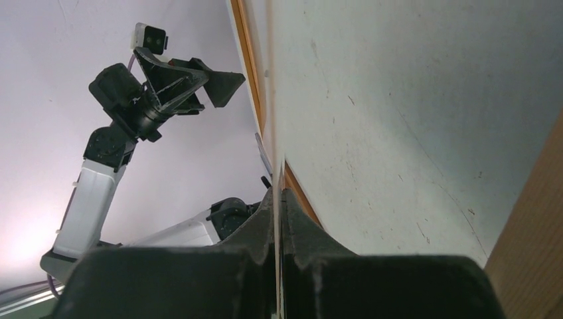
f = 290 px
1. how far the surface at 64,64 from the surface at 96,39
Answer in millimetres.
Around 93 millimeters.
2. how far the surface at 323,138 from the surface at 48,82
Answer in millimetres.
Around 720 millimeters.
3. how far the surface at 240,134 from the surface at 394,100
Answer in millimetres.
Around 726 millimeters.
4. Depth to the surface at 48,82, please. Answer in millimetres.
Roughly 647 millimeters.
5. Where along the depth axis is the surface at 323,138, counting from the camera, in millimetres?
Maybe 238 millimeters.
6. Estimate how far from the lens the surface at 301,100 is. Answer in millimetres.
Looks like 269 millimeters.
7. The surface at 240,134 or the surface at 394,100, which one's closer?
The closer one is the surface at 394,100.
